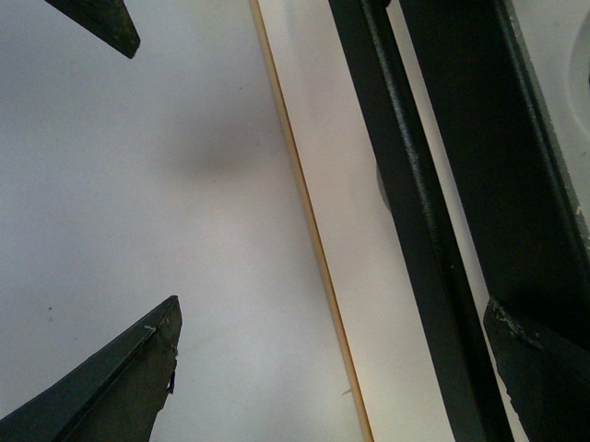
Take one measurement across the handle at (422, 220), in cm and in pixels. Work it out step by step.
Real size ≈ 1.3 cm
Edges: (395, 228), (447, 213)
Size in pixels = √((447 − 395)² + (228 − 213)²) = 54 px
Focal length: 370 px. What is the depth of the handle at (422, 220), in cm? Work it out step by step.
Distance = focal length × real size / size in pixels = 370 × 1.3 / 54 = 8.9 cm
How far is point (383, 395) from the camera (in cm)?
19.5
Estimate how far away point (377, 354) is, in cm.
19.2
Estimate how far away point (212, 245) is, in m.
0.22
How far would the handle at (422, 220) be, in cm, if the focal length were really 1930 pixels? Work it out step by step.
Distance = focal length × real size / size in pixels = 1930 × 1.3 / 54 = 46.5 cm
